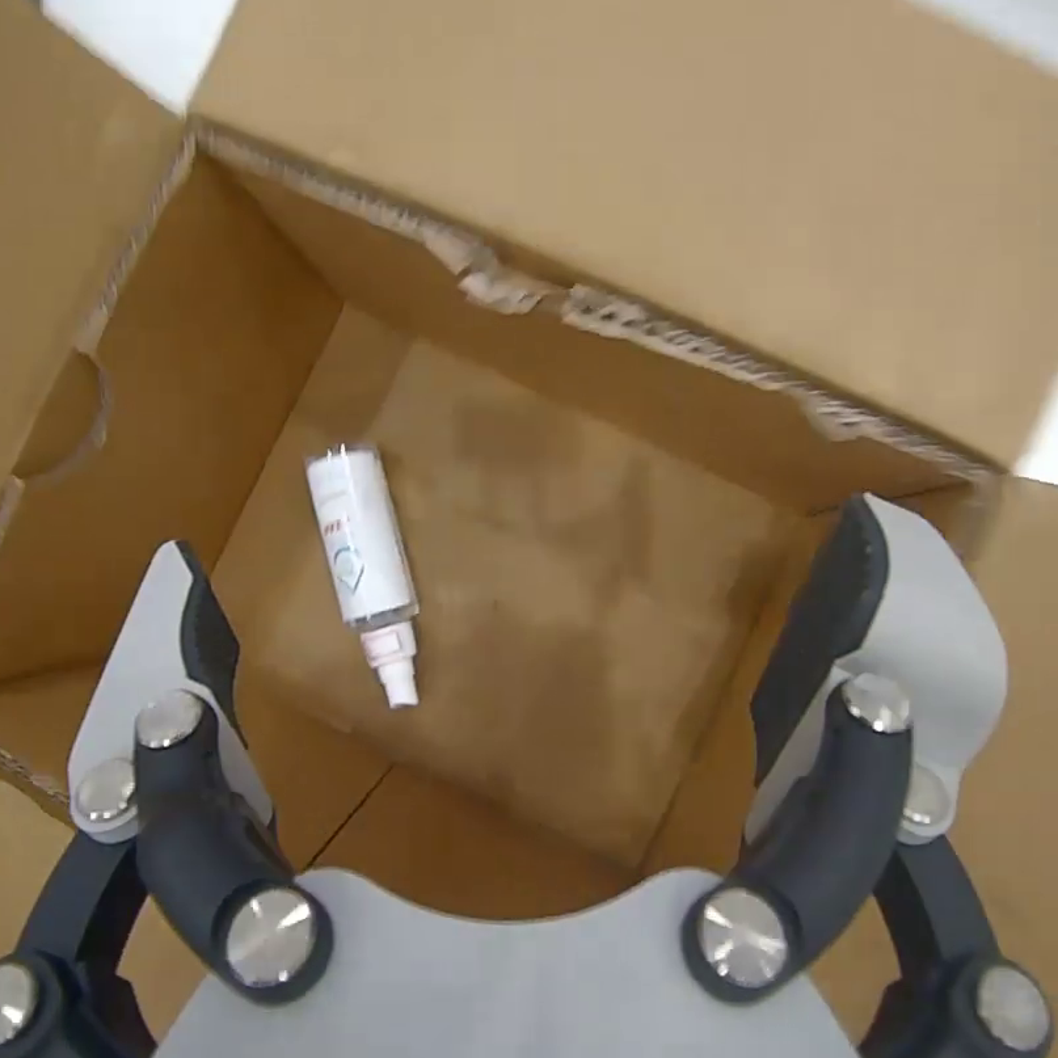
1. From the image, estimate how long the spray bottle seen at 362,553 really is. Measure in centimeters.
About 13.7 centimeters
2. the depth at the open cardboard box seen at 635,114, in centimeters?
About 20.5 centimeters
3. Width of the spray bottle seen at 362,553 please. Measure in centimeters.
About 3.8 centimeters
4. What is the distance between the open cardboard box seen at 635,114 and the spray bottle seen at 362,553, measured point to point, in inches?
About 9.0 inches
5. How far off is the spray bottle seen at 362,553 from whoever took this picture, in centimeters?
About 31.5 centimeters
